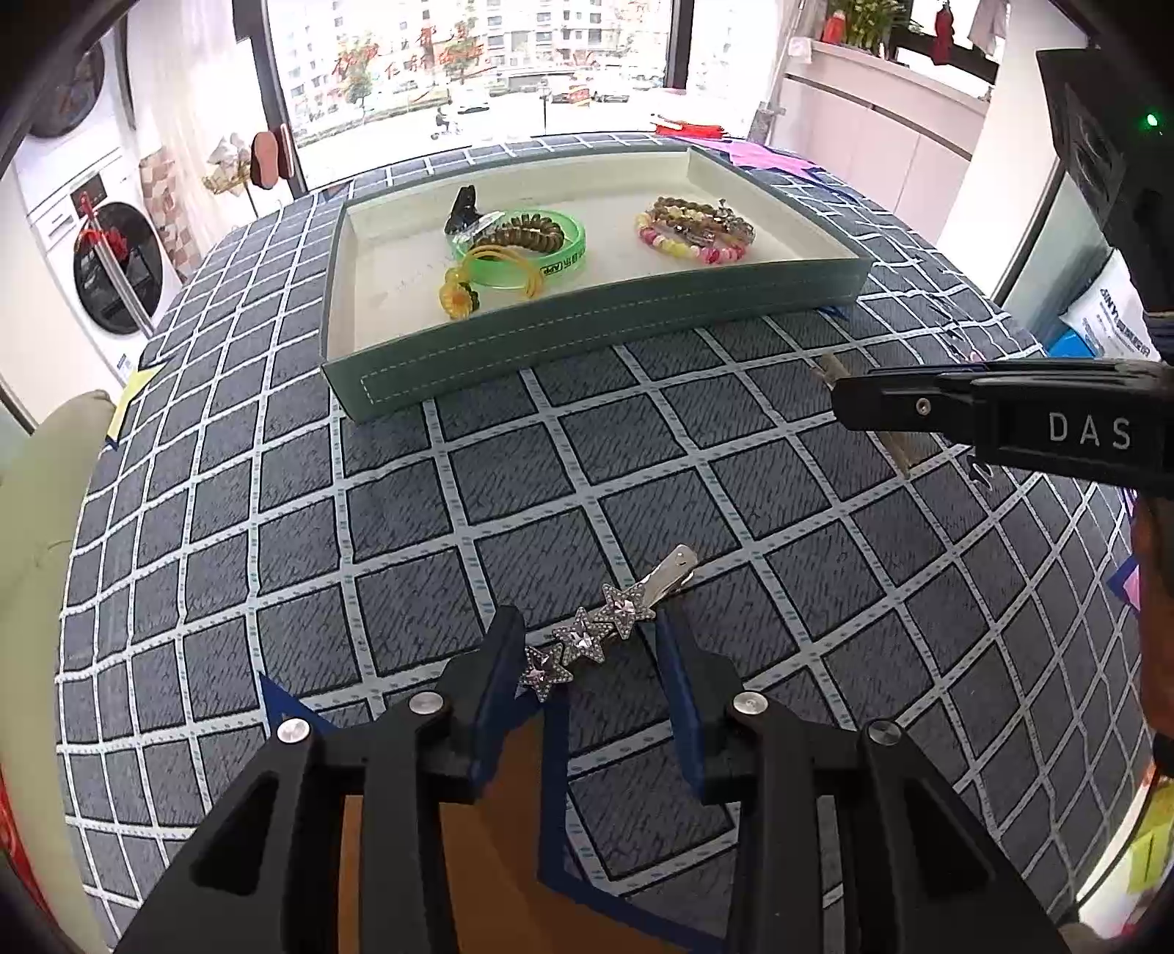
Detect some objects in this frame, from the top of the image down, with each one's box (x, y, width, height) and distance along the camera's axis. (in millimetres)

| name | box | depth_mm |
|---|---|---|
| green rectangular tray | [322, 153, 552, 269] | 155 |
| green wristband | [449, 209, 137, 80] | 202 |
| brown beaded bracelet | [472, 213, 93, 42] | 218 |
| yellow hair tie | [439, 245, 105, 74] | 188 |
| silver star hair clip | [520, 545, 178, 157] | 124 |

